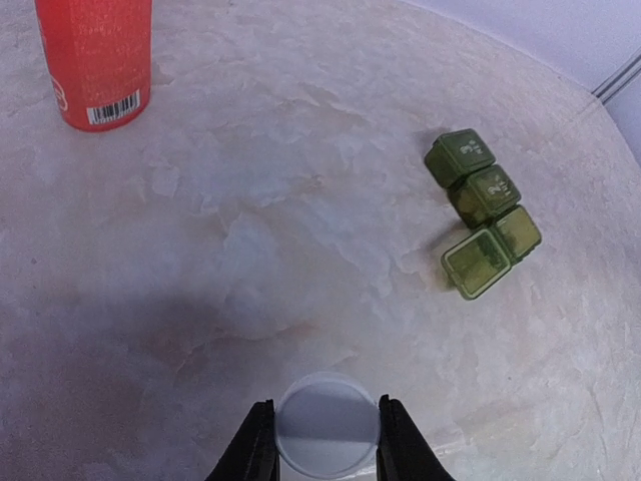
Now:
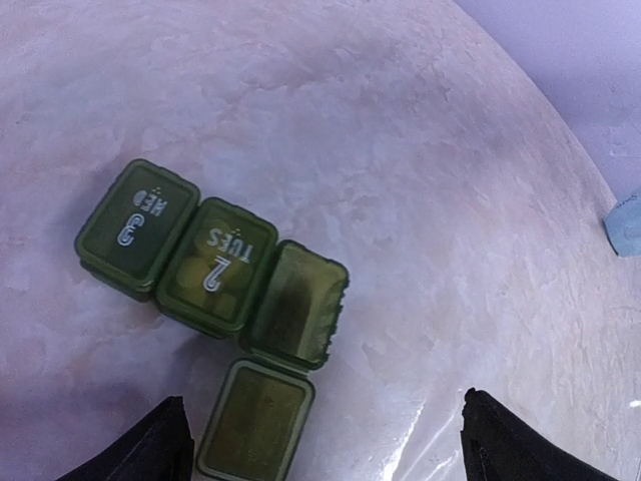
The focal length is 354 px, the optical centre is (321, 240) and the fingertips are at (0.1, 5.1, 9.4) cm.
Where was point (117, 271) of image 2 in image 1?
[457, 159]
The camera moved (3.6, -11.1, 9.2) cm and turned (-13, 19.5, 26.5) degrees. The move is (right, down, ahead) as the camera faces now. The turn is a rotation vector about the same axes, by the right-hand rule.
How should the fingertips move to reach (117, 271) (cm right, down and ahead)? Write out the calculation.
Same point in image 1: (457, 159)
Lens distortion: too large to triangulate
Estimated depth ≈ 9.1 cm
Right of the camera ≈ -5.9 cm
Down from the camera ≈ 0.9 cm
From the fingertips = (right, down, depth) − fingertips = (-5.9, 0.9, 9.1) − (0.1, 5.1, 9.4) = (-6.0, -4.2, -0.3) cm
If I closed now, would that point be between the fingertips? no
